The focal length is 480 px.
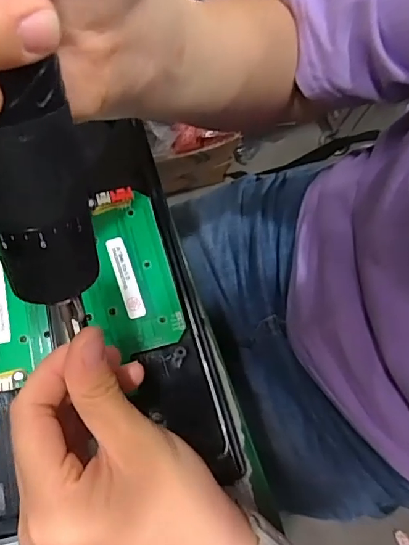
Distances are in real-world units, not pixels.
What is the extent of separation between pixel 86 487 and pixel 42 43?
0.142 metres

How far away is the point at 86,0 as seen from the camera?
12.9 cm

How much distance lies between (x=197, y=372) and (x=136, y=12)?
18.7 cm

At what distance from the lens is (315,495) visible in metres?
0.453

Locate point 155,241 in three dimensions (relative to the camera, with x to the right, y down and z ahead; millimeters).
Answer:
(-32, -19, 285)

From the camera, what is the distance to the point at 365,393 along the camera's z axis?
1.282 ft

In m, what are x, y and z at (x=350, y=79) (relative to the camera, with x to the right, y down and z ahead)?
(0.081, -0.114, 0.300)

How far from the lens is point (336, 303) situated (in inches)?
15.80

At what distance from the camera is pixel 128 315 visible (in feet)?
0.875

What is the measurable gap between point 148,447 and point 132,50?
14.4cm

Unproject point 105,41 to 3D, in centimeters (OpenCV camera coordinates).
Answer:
(-3.2, -7.0, 14.2)

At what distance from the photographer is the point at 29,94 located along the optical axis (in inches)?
4.71

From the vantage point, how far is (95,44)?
0.141m

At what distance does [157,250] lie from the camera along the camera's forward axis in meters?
0.283

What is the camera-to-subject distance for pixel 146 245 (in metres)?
0.281
